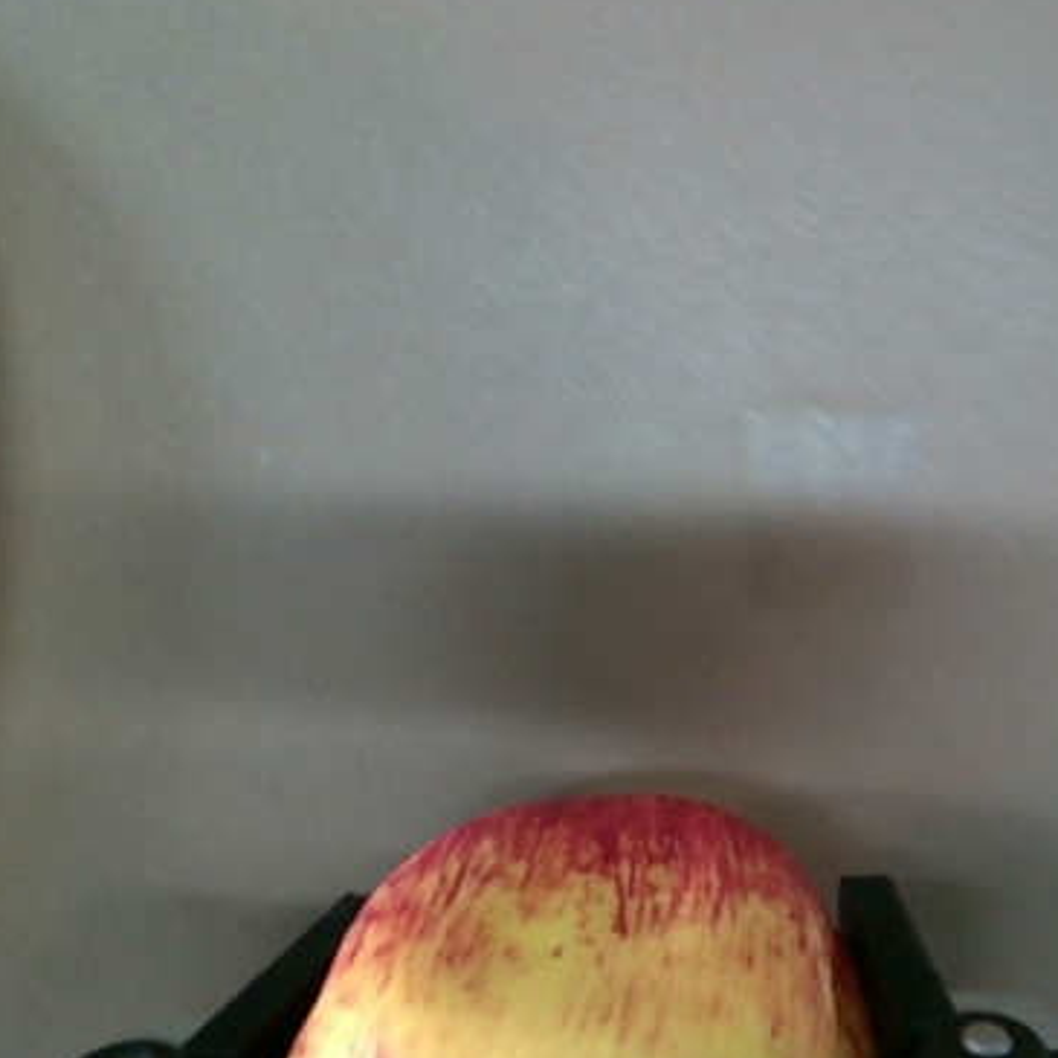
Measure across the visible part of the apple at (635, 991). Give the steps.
True size ≈ 5.5 cm
Opposite edges: (323, 991), (856, 991)
Apparent size = 856 − 323 = 533 px
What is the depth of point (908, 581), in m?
0.168
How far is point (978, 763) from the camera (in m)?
0.168
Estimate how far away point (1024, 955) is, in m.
0.169
